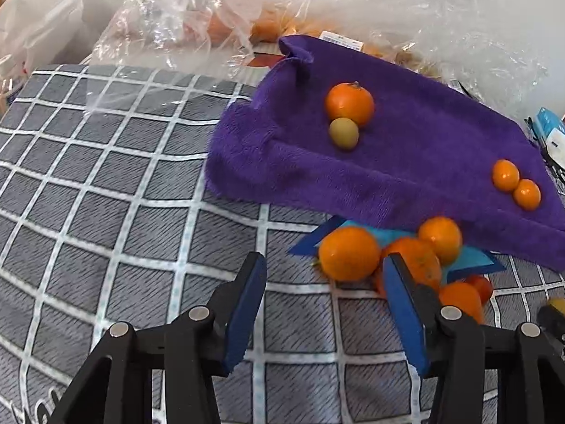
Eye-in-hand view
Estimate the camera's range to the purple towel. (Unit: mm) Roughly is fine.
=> Roughly 257 mm
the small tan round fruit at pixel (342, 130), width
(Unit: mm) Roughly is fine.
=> Roughly 23 mm
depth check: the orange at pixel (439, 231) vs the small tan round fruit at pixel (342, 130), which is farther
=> The small tan round fruit
